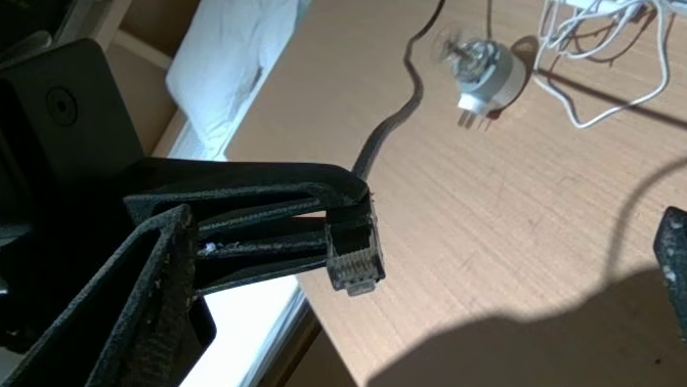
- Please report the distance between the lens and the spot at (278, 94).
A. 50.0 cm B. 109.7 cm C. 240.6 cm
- B
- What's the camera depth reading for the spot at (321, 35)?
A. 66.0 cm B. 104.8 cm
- B
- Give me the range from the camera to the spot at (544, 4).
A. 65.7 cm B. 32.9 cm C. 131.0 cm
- A
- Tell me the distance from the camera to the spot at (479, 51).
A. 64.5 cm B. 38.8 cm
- A
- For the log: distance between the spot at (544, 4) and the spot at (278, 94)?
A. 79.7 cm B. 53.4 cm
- B
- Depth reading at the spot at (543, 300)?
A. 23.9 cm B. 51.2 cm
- B
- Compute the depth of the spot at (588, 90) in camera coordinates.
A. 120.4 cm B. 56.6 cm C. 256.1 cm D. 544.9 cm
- B
